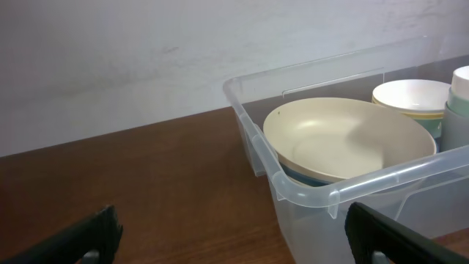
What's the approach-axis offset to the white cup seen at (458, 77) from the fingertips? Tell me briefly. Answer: Still 19.6 cm.
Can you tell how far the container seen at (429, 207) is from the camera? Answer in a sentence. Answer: It's about 20.1 cm away.
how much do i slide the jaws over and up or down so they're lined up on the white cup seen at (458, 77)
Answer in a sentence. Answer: Adjust 25.1 cm to the right and 1.1 cm up.
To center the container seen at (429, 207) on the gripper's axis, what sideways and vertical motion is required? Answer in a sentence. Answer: To line the gripper up with the container seen at (429, 207) in its own frame, it should move 16.6 cm to the right and 7.4 cm down.
